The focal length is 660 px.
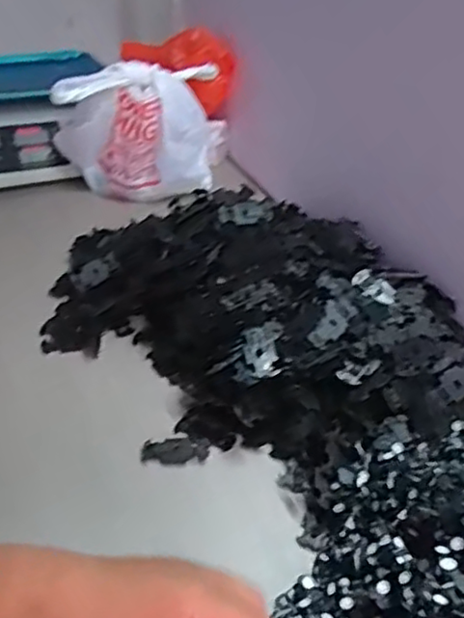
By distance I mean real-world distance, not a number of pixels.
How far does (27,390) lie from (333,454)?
355mm

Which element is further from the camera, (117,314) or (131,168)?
(131,168)

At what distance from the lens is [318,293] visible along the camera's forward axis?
2.400ft

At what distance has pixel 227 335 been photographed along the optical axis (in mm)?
704

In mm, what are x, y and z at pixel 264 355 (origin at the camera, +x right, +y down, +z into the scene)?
(33, 47, 666)

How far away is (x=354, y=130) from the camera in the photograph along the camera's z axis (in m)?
1.466

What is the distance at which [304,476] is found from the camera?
2.015ft

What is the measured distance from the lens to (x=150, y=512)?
2.100 feet

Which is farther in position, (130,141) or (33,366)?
(130,141)

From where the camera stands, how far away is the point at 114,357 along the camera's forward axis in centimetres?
77.4

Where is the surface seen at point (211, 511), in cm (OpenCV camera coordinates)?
(-2.0, 19.8, 63.9)

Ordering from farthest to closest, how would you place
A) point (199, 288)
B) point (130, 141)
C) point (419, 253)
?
point (419, 253)
point (130, 141)
point (199, 288)

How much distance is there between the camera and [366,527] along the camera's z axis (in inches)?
21.81

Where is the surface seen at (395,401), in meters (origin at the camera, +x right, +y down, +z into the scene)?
(0.160, 0.091, 0.639)

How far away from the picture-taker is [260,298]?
0.731m

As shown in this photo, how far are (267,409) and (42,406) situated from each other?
0.847ft

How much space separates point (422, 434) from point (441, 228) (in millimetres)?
916

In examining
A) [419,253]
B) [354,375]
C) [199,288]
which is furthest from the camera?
[419,253]

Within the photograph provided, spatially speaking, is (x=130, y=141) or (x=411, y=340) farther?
(x=130, y=141)

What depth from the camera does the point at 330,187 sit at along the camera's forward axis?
150.2 centimetres

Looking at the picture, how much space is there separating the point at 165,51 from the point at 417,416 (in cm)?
89.4

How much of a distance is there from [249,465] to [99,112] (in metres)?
0.648

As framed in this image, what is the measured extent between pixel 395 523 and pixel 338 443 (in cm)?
10.3
